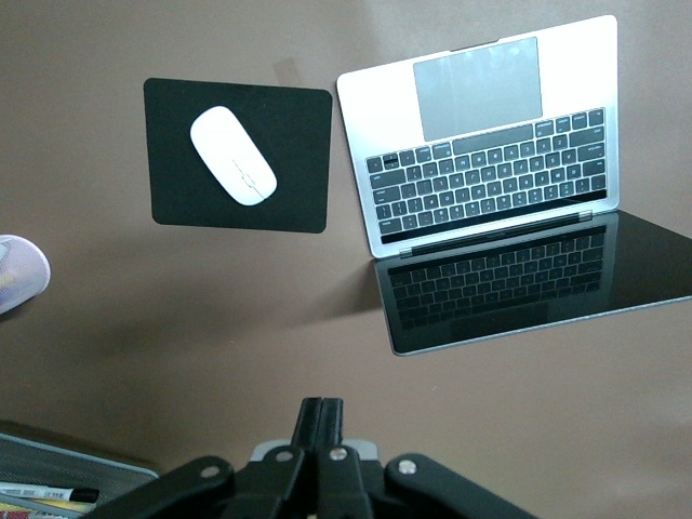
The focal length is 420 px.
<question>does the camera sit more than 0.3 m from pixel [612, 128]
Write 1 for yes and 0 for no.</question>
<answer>1</answer>
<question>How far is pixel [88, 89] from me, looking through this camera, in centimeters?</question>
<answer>45.1 cm.</answer>
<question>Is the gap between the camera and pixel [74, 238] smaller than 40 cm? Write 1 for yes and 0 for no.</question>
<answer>0</answer>
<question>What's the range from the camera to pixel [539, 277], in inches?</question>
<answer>15.5 in.</answer>
